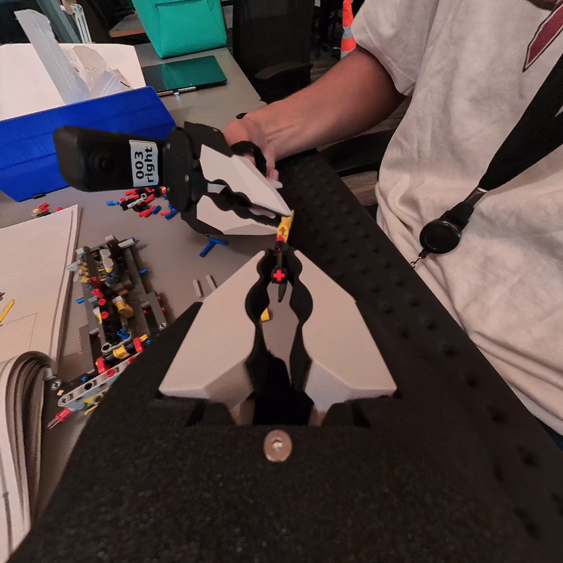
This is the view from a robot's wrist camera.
Let me know the depth of the spot at (40, 501). Give it in inches. Answer in JSON.
Answer: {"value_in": 6.1}
hey which is further back, the spot at (419, 255) or the spot at (122, 11)
Answer in JSON.
Answer: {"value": "spot at (122, 11)"}
Pick the farther one: the spot at (354, 89) or the spot at (180, 388). Answer in JSON.
Answer: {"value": "spot at (354, 89)"}
Is the spot at (145, 127) more in the foreground than the spot at (308, 341)? Answer in JSON.
Answer: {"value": false}
